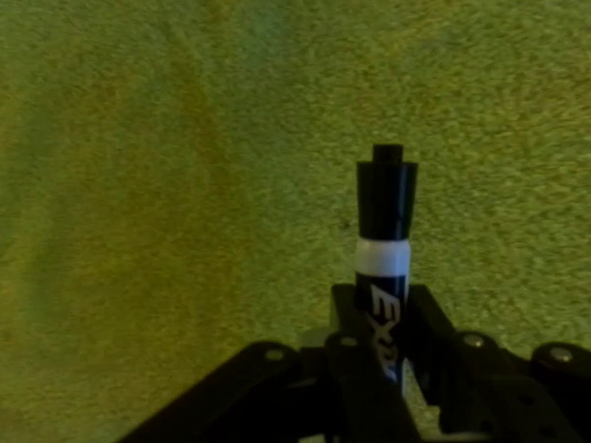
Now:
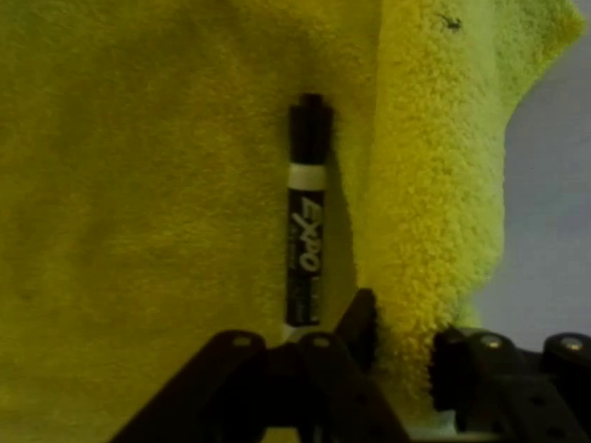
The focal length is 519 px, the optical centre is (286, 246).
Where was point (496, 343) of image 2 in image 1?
on the gripper
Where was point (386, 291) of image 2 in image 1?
moved
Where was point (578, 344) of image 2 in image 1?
on the gripper
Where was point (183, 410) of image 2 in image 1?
on the gripper
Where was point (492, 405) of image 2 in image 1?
on the gripper
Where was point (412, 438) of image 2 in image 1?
on the gripper
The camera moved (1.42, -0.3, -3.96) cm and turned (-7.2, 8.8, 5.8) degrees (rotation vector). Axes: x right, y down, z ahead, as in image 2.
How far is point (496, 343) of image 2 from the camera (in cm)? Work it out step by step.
Match in image 1: it moves with the camera, so can't triangulate
Depth by eye ≈ 12.4 cm
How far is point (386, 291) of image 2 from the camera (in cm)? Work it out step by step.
Match in image 1: it moved, so can't triangulate
Depth by eye ≈ 14.7 cm
